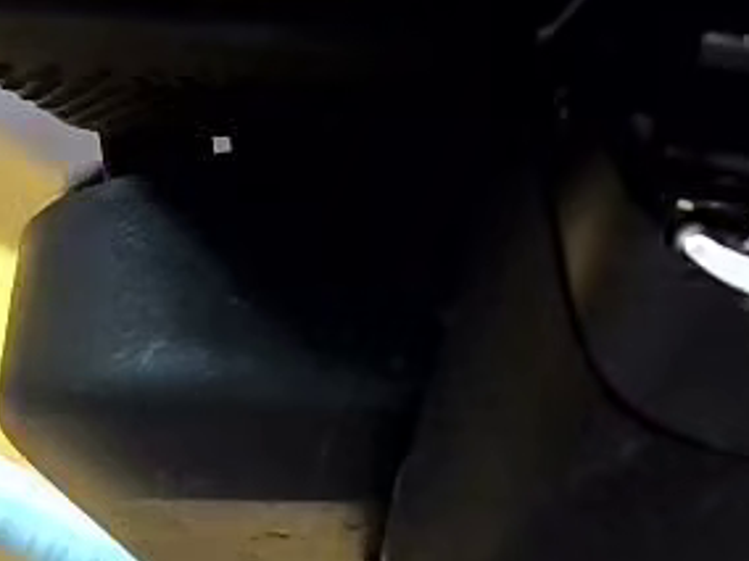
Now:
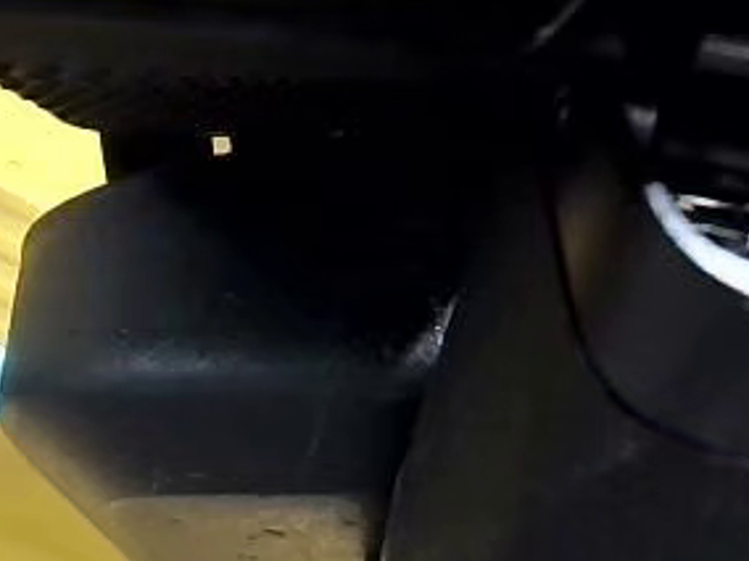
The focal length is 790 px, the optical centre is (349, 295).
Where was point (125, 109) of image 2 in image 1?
on the gripper
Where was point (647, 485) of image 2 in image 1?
on the gripper
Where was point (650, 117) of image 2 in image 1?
on the gripper
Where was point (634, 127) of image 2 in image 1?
on the gripper
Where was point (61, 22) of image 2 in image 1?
on the gripper
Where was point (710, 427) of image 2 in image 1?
on the gripper
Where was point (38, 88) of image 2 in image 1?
on the gripper
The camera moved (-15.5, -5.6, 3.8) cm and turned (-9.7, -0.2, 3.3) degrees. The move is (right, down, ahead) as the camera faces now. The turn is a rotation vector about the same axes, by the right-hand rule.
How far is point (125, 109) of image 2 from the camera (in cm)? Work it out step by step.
Same point in image 1: it moves with the camera, so can't triangulate
Depth ≈ 7.2 cm
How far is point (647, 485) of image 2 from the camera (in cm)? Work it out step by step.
Same point in image 1: it moves with the camera, so can't triangulate
Depth ≈ 6.3 cm
